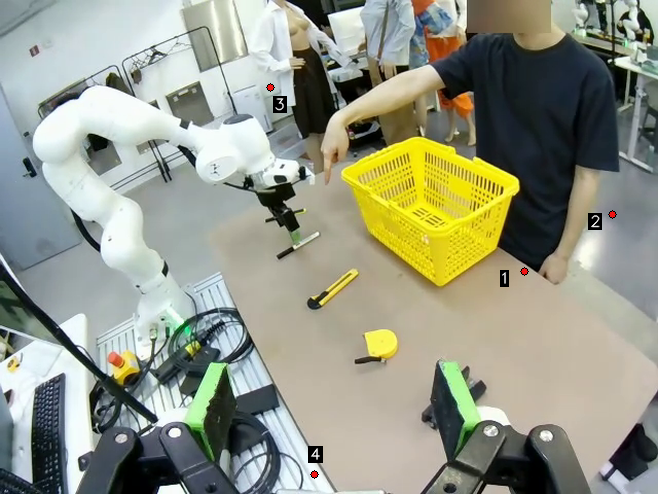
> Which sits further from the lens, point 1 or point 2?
point 2
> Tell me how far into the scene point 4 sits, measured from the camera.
approximately 0.63 m
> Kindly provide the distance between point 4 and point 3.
approximately 4.43 m
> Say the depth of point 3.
approximately 4.24 m
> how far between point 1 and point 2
approximately 1.77 m
